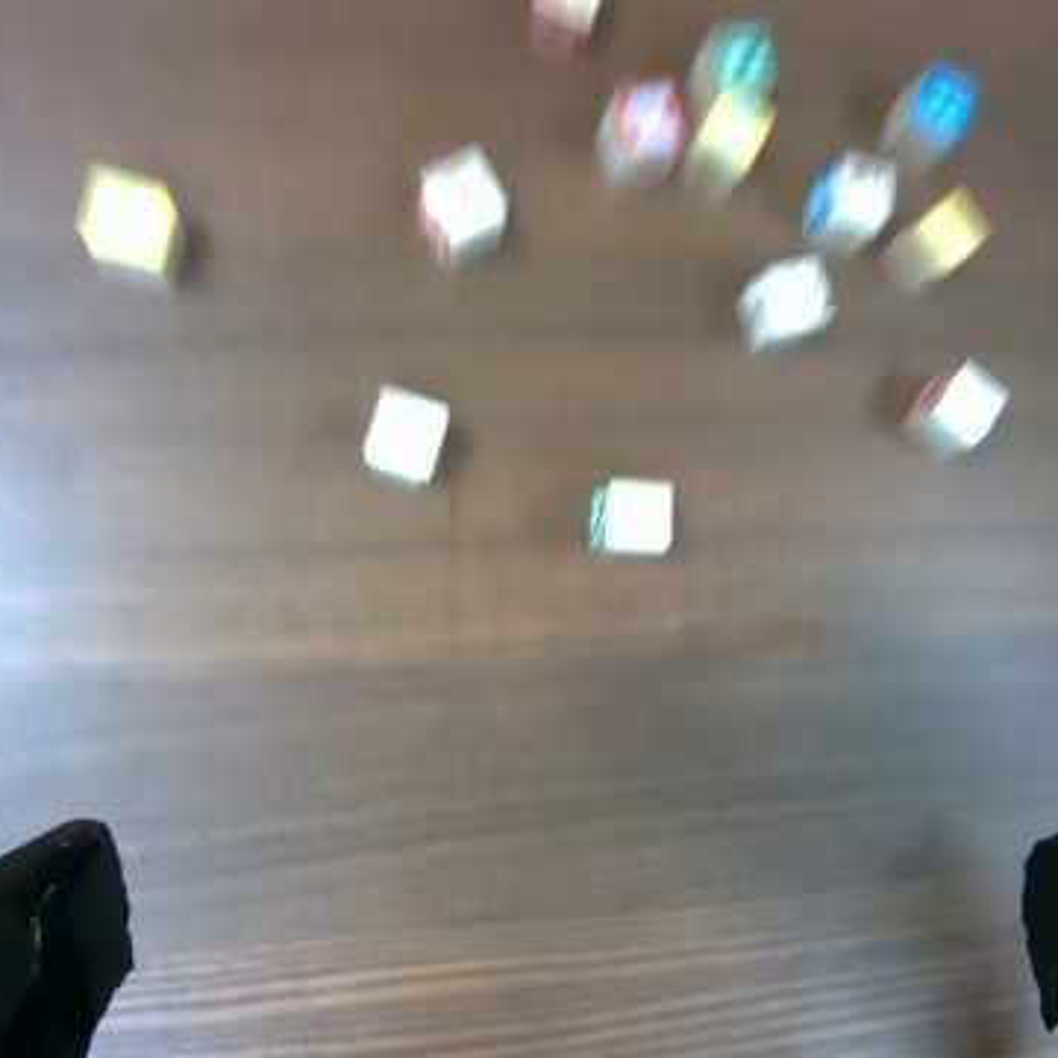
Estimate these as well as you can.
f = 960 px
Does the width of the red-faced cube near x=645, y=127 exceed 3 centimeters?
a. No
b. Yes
b
